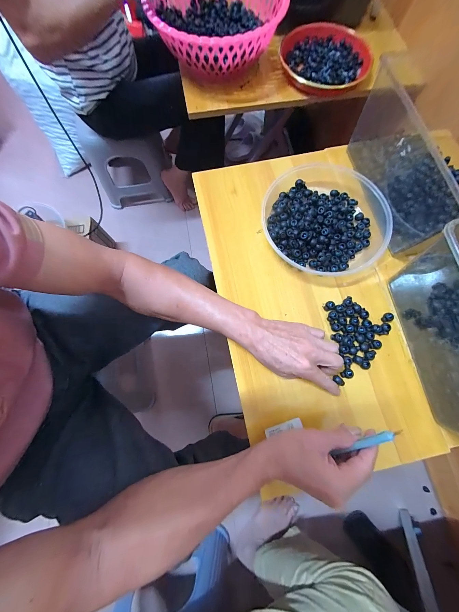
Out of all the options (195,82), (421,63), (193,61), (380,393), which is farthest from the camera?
(421,63)

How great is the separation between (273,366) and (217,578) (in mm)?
742

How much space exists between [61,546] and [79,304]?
331mm

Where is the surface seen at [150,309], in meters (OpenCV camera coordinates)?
(-0.123, 0.006, 0.337)

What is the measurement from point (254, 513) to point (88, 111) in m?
1.327

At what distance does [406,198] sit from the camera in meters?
0.418

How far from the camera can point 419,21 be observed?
0.576 meters

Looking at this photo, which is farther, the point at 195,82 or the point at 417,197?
the point at 195,82

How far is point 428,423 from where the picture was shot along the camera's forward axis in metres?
0.333

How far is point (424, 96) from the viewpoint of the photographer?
54.3 cm

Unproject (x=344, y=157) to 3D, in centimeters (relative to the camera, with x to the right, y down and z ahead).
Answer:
(24.8, -32.1, 46.9)

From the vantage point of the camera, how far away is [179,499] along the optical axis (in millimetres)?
270

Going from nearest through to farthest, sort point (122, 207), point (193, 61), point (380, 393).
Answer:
point (380, 393)
point (193, 61)
point (122, 207)

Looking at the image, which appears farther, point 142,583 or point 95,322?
point 95,322

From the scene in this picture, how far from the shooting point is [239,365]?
0.367 metres

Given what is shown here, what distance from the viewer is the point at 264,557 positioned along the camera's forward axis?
534mm

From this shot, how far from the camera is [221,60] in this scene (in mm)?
457

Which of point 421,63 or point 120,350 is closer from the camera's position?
point 120,350

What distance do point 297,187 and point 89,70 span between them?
2.109ft

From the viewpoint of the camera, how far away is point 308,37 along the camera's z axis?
0.551m

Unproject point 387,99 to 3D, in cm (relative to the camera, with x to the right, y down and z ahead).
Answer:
(38.2, -50.0, 52.7)

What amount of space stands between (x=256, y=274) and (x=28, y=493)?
53.1 cm

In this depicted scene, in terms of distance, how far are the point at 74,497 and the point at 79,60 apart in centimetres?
97.2
